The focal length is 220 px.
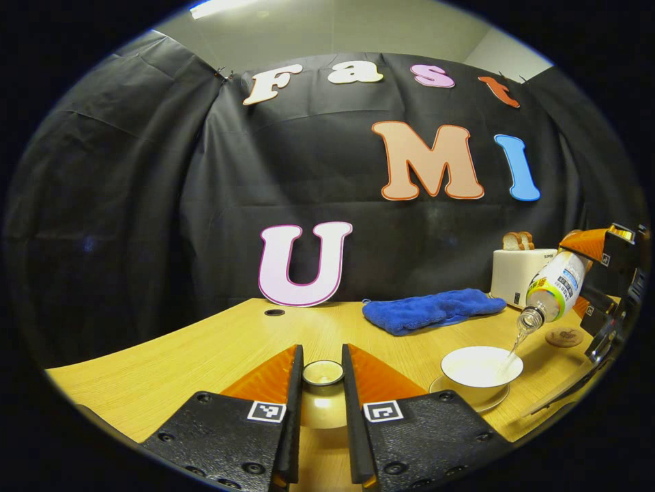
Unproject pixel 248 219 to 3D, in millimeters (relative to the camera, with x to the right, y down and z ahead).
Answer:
(-260, -101, 678)

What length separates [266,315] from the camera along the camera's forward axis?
1.623ft

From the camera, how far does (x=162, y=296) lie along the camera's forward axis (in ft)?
1.588

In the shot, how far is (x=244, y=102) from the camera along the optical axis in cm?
71.3

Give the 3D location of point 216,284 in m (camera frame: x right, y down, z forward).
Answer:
(-0.346, 0.136, 0.611)

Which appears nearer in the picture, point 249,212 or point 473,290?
point 473,290

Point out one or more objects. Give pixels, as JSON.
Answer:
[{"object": "teacup", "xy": [482, 367]}, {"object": "lid", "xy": [323, 373]}]

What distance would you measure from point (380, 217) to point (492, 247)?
1.346 feet

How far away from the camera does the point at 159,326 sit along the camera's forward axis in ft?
1.503

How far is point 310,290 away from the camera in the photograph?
0.614 meters

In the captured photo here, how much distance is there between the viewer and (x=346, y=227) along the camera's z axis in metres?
0.682

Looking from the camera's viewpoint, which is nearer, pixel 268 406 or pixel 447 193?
pixel 268 406

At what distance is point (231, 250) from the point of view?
25.58 inches

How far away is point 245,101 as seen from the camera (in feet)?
2.348

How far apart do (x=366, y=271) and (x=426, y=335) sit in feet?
1.134

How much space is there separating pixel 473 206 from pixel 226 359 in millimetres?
787

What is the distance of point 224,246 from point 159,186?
0.996ft

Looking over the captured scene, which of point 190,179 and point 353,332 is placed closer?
point 353,332
